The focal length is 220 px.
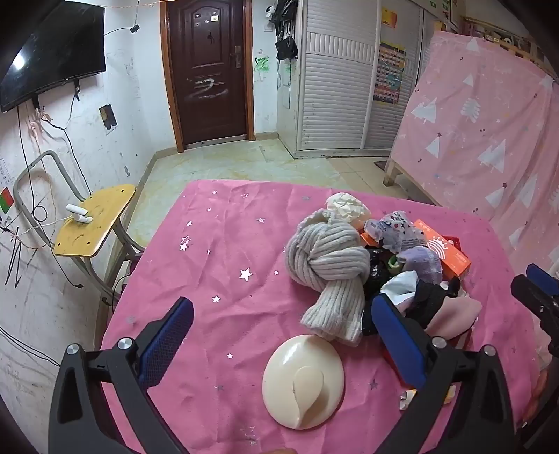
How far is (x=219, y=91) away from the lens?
1.81m

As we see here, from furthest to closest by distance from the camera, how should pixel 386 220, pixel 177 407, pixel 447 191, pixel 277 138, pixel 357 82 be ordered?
pixel 277 138 → pixel 357 82 → pixel 447 191 → pixel 386 220 → pixel 177 407

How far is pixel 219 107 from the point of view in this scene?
193.7cm

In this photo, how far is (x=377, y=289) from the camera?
0.17 m

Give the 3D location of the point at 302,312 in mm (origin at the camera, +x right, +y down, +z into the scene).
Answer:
(19, 66, 184)

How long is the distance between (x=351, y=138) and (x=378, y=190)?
0.66m

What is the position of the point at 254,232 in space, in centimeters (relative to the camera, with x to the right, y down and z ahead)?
(-3.1, -0.7, 25.0)

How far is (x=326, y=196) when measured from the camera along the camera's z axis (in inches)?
11.79

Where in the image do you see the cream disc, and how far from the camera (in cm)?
(303, 381), 11.8 cm

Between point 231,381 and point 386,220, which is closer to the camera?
point 231,381

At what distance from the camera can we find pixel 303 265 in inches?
6.88

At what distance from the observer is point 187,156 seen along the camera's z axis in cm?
201.8

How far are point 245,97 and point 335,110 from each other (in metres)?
0.97

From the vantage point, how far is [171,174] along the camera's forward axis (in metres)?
1.78

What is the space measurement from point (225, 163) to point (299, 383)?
1.99 metres

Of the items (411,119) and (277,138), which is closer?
(411,119)

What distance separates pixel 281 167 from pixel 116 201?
143.0 centimetres

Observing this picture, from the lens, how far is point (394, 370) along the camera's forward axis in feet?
0.46
